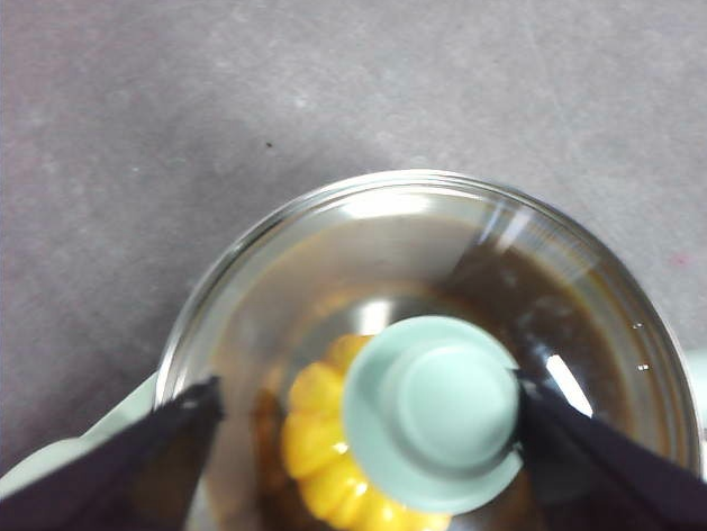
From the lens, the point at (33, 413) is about 11.4 inches away.
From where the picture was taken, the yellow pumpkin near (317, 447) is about 7.0 inches away.
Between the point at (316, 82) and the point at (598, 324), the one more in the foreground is the point at (598, 324).
